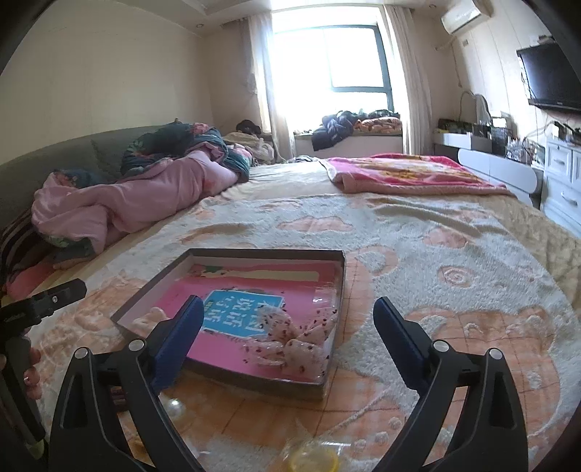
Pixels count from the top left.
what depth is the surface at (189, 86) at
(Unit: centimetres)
~205.1 cm

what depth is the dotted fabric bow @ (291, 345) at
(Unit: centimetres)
~19.1 cm

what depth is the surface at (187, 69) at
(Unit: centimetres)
~194.7 cm

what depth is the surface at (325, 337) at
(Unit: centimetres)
~20.2 cm

